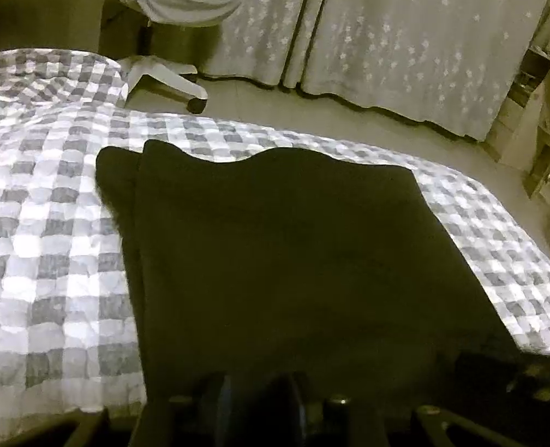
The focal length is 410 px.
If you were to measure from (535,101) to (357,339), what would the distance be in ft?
7.522

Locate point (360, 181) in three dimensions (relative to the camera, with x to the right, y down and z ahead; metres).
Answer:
(0.065, -0.033, 0.307)

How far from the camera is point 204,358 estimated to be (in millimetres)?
163

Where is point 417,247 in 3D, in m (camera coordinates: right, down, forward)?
(0.098, 0.014, 0.269)

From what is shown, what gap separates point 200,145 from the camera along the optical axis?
340mm

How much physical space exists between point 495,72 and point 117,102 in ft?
6.793

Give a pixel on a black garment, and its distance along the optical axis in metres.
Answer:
(290, 256), 0.228 metres

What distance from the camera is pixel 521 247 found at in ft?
1.182

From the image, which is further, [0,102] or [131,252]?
[0,102]

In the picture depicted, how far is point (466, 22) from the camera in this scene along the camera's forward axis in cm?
171.4

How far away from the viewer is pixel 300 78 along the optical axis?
1.859 m

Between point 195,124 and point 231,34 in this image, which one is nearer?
point 195,124

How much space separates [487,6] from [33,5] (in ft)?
6.661

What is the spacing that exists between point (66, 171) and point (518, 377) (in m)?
0.291

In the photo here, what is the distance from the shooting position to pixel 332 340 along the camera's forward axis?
0.618ft

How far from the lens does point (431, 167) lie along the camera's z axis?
440mm

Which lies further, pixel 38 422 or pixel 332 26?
pixel 332 26

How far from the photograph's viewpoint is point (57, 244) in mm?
204
